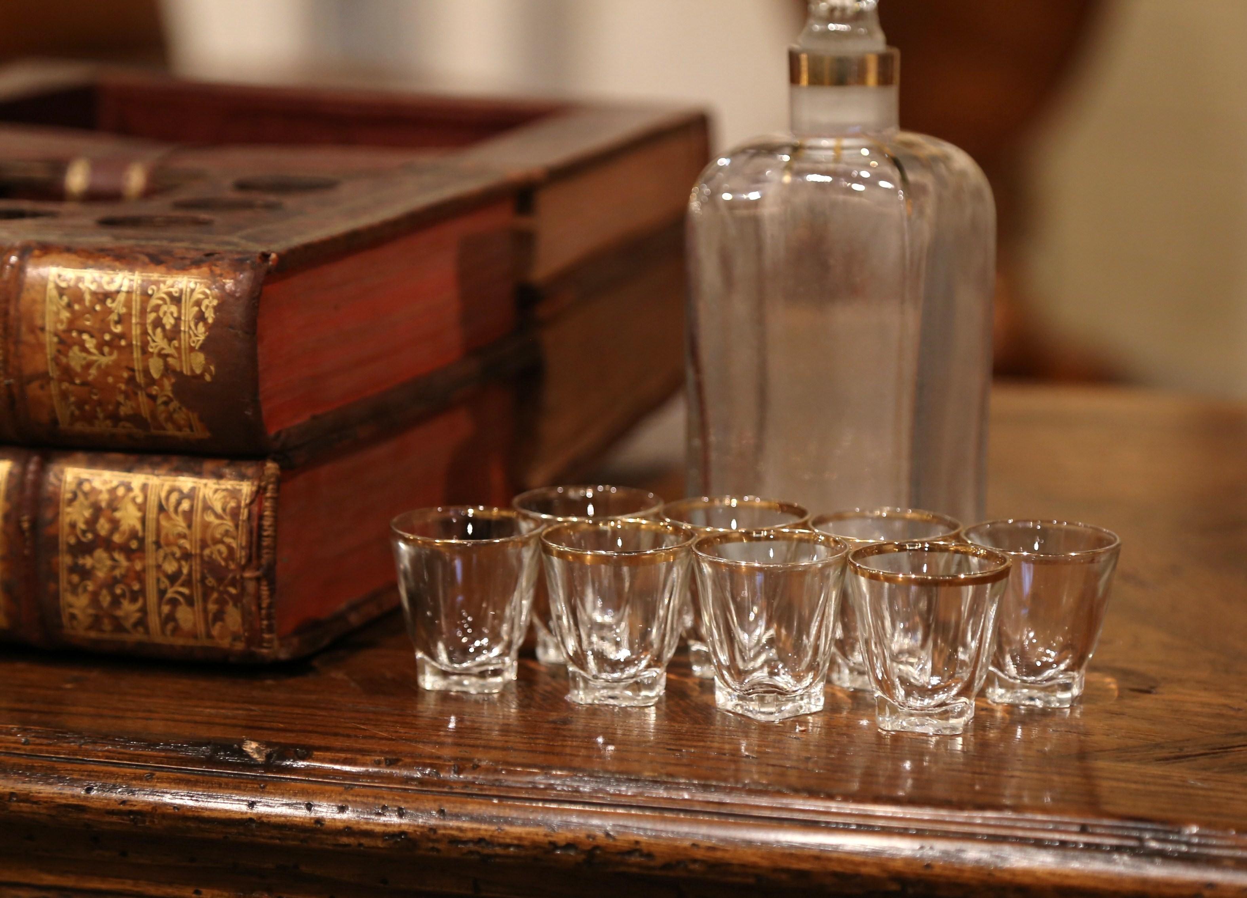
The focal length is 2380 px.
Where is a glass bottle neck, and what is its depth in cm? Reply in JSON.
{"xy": [843, 110], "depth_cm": 71.9}
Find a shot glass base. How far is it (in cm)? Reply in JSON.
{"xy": [770, 703], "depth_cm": 65.1}
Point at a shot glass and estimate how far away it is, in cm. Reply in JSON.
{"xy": [925, 629], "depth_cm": 62.8}
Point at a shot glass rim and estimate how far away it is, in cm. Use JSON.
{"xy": [1049, 554], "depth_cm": 65.4}
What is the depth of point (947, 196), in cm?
72.2
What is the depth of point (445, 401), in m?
0.763
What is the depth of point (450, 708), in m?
0.662
